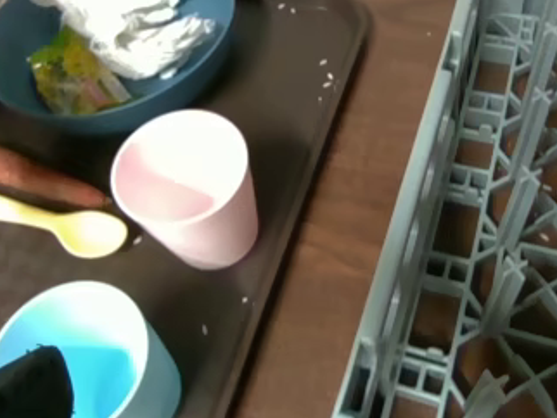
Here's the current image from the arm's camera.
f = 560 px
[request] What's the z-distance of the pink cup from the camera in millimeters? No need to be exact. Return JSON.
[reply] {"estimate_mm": 349}
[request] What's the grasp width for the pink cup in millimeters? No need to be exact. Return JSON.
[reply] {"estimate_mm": 70}
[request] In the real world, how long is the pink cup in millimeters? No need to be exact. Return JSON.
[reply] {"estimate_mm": 99}
